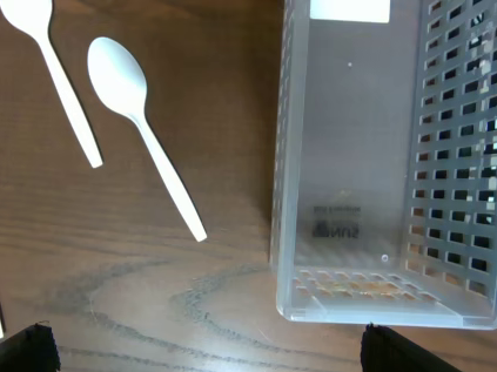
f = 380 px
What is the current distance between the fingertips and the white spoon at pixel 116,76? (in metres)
Around 0.238 metres to the white spoon at pixel 116,76.
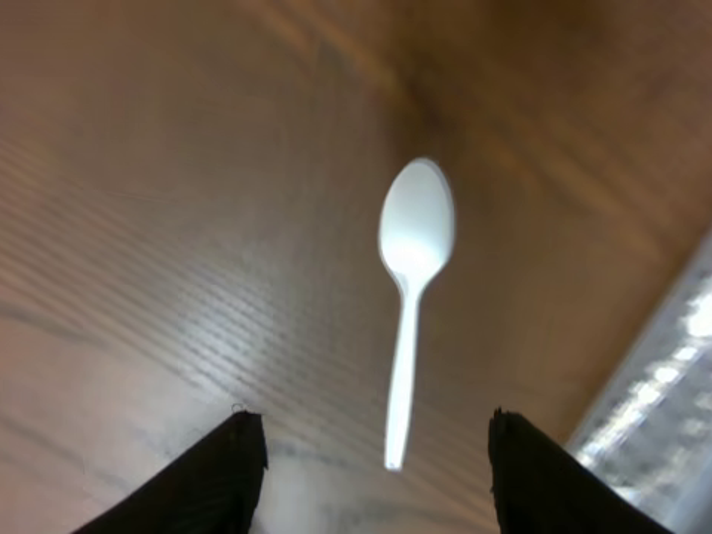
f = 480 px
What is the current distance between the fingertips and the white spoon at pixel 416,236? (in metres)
Around 0.161 metres to the white spoon at pixel 416,236.
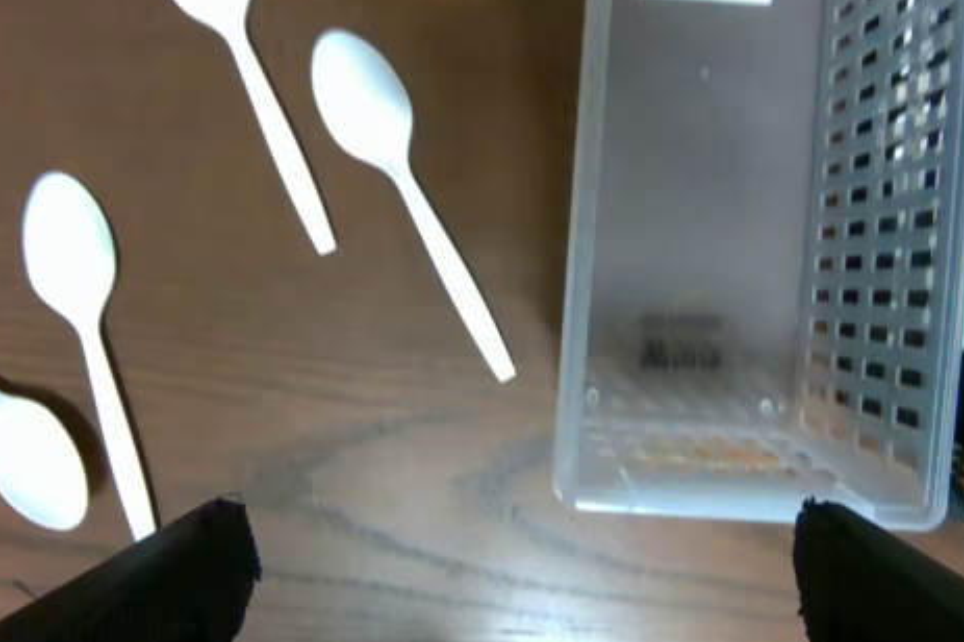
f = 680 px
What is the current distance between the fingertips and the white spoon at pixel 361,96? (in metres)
Around 0.241 metres to the white spoon at pixel 361,96.
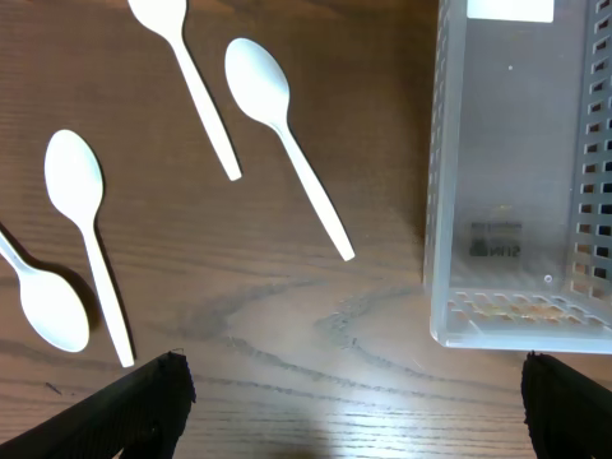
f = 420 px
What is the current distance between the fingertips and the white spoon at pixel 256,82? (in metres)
Around 0.237 metres to the white spoon at pixel 256,82.
